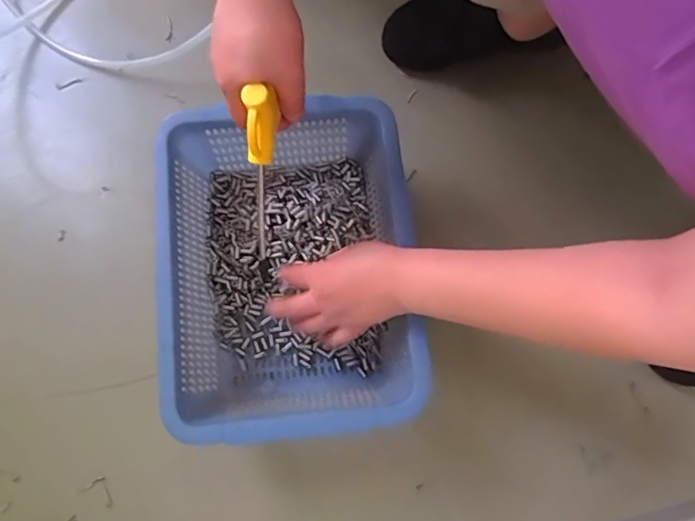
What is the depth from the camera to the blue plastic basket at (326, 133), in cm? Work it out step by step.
Edge pixels: (306, 99), (306, 438)
True size parallel to the image plane ≈ 33.1 cm
Size in the image = 438 − 99 = 339 px
Focal length ≈ 510 px
Distance from the camera = focal length × true size / size in the image = 510 × 33.1 / 339 = 49.8 cm
